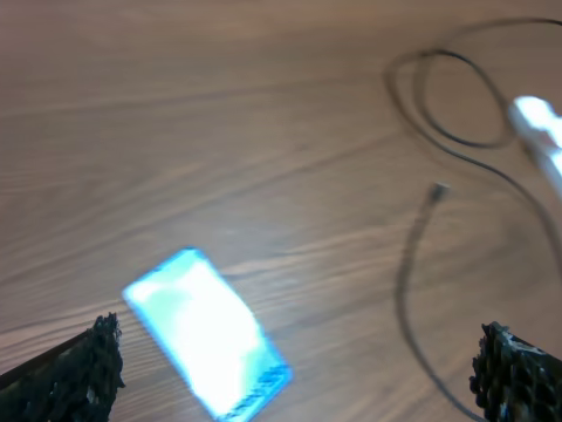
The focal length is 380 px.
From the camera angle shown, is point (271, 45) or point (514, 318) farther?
point (271, 45)

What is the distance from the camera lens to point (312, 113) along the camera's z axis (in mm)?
486

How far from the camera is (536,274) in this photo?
474 millimetres

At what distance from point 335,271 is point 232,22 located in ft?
1.168

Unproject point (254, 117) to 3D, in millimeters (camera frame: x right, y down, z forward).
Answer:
(-31, -112, 462)

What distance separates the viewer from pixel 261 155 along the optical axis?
0.444 meters

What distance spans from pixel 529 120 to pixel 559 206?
0.137m

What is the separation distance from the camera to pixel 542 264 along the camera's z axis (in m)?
0.482

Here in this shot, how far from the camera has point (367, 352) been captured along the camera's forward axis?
38.4 centimetres

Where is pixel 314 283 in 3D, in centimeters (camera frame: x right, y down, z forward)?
(3.6, 7.6, 39.9)

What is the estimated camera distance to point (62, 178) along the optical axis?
381 millimetres

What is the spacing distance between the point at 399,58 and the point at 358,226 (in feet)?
0.976

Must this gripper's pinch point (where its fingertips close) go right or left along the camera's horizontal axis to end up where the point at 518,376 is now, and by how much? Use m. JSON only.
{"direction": "right", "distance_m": 0.046}

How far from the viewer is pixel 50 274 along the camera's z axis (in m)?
0.345

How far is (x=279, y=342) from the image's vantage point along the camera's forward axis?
0.367m

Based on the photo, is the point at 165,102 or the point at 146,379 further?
the point at 165,102

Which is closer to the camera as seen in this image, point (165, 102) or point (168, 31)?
point (165, 102)

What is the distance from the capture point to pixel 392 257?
1.421 ft

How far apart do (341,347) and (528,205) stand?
1.157 feet

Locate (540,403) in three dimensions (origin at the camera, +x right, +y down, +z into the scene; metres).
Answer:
(0.051, 0.038, 0.072)

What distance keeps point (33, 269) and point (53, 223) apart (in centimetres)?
4.4

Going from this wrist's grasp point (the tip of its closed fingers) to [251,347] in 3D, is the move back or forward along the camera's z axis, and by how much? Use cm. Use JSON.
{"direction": "forward", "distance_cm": 25.6}

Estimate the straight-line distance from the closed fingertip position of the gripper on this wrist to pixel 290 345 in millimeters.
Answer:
290

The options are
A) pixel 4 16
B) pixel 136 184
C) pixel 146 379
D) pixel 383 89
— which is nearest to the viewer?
pixel 146 379

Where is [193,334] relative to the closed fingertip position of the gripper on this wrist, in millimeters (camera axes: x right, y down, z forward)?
(-83, 77, 251)

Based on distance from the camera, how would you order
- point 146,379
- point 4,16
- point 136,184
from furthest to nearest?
1. point 4,16
2. point 136,184
3. point 146,379

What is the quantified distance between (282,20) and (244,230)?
0.322 meters
